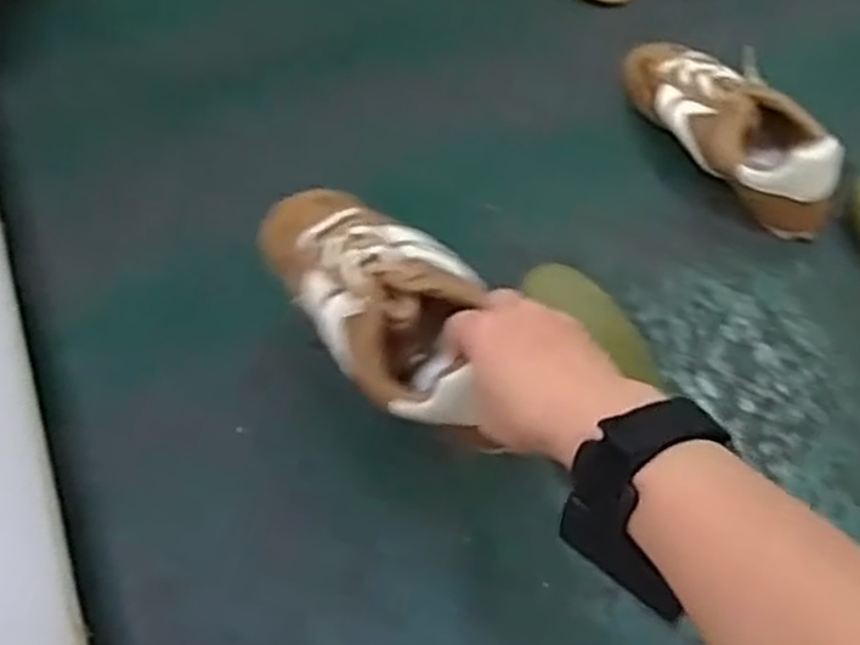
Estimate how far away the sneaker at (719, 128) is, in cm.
73.9
